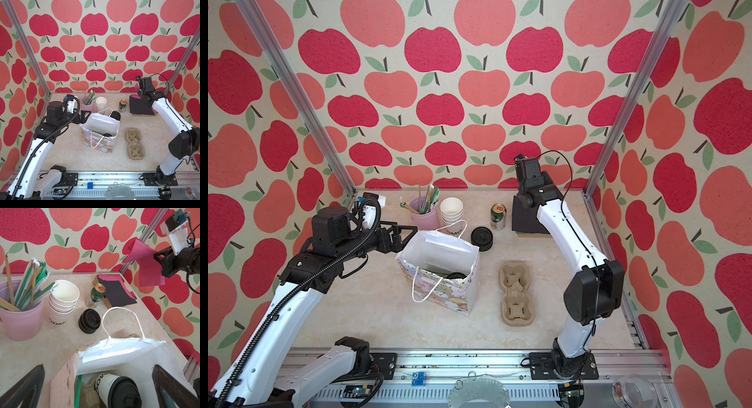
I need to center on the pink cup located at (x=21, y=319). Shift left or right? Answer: left
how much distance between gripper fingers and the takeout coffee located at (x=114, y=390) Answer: around 0.226 metres
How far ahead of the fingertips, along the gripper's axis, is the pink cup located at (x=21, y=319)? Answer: around 0.178 metres
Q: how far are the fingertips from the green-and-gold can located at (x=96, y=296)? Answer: around 0.415 metres
